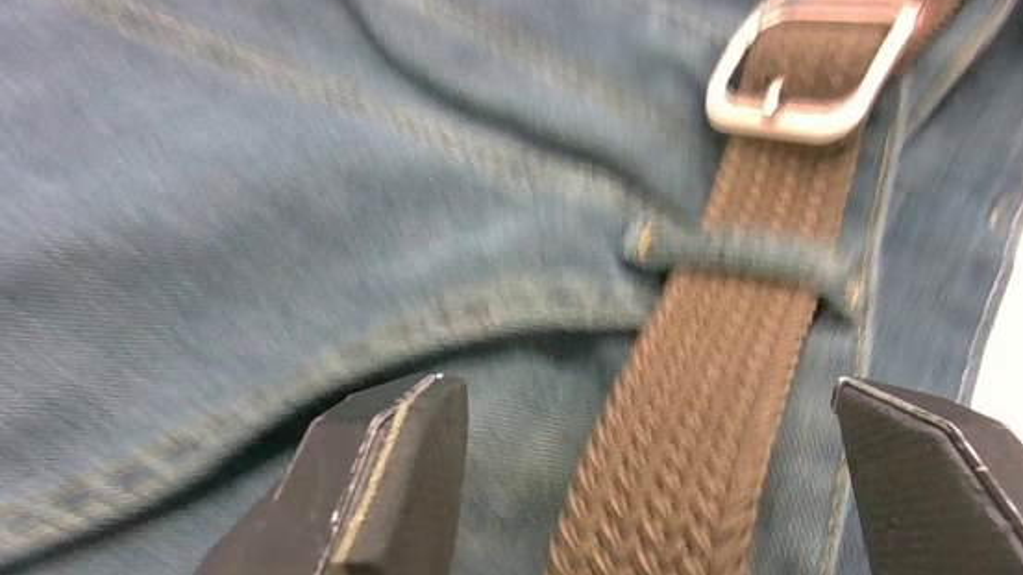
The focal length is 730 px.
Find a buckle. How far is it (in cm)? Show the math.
Location: (816, 122)
Edge pixels: (719, 62), (893, 68)
Apparent size = √((893 − 719)² + (68 − 62)²) = 174 px
Physical size ≈ 3.8 cm
Distance from the camera = focal length × physical size ÷ apparent size = 730 × 3.8 ÷ 174 = 15.9 cm
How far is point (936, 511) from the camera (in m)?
0.071
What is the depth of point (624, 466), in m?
0.112
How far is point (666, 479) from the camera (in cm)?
10.8
